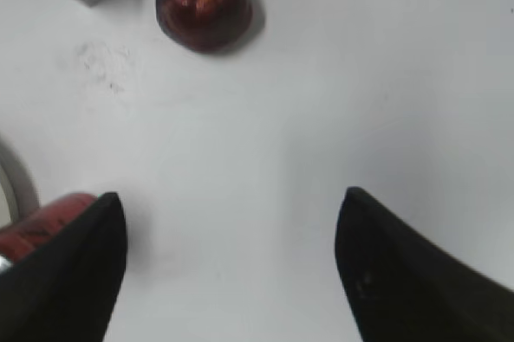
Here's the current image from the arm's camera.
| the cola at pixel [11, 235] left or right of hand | left |
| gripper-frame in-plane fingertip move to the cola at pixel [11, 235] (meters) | 0.13 to the left and 0.09 down |
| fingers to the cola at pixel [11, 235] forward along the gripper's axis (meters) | 0.11 |
